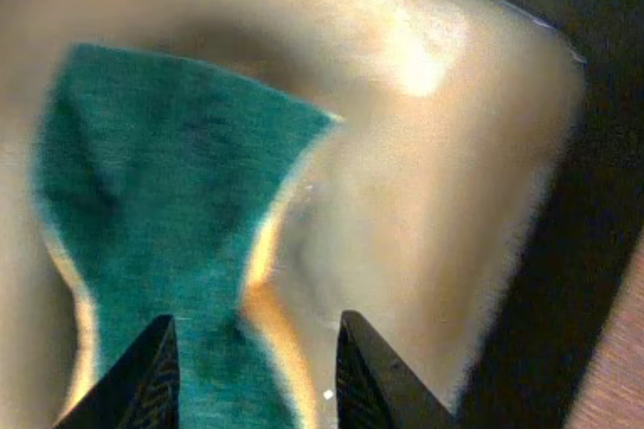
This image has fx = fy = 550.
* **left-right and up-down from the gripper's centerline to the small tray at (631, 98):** 0.103 m right, 0.019 m up
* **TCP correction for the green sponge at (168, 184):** 0.020 m left, 0.009 m up
